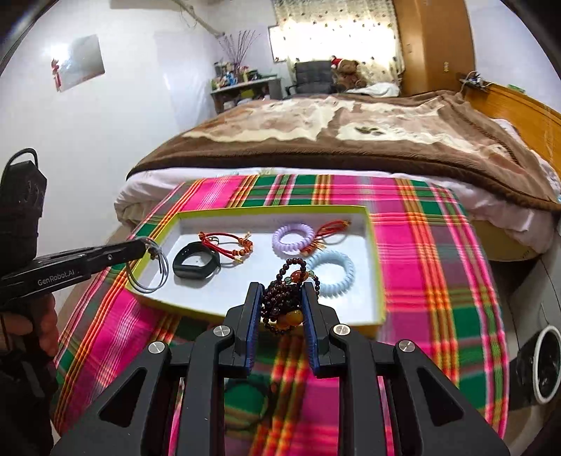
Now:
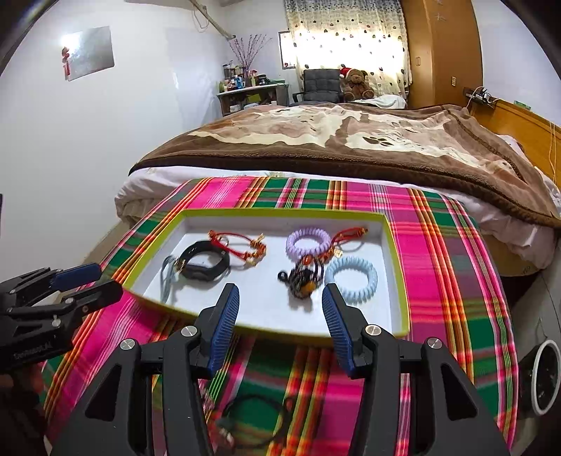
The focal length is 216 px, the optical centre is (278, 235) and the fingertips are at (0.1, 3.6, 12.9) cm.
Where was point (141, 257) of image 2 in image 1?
[140, 260]
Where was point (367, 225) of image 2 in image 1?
[350, 217]
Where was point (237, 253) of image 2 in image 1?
[226, 252]
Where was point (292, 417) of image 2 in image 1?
[277, 401]
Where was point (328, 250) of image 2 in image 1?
[311, 244]
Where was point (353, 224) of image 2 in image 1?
[336, 217]
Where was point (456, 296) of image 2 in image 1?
[441, 285]
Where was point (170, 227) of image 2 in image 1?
[166, 229]
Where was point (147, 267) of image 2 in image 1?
[146, 269]
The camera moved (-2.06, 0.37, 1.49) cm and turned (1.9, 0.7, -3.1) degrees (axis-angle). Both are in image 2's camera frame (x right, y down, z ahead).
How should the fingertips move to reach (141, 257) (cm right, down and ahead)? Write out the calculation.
In image 1: (140, 260)
Lens distortion: too large to triangulate
Estimated depth ≈ 22.2 cm
Right of the camera ≈ -16.6 cm
Down from the camera ≈ 2.7 cm
Offset = (right, down, depth) - fingertips = (-16.6, 2.7, 22.2) - (0.1, 3.6, 12.9) = (-16.7, -0.9, 9.3) cm
Would closing now pinch that exact spot? no
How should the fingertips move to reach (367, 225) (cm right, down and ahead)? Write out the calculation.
In image 1: (350, 217)
Lens distortion: too large to triangulate
Estimated depth ≈ 24.4 cm
Right of the camera ≈ 10.6 cm
Down from the camera ≈ -1.3 cm
Offset = (right, down, depth) - fingertips = (10.6, -1.3, 24.4) - (0.1, 3.6, 12.9) = (10.5, -4.9, 11.5) cm
Would closing now pinch that exact spot? no
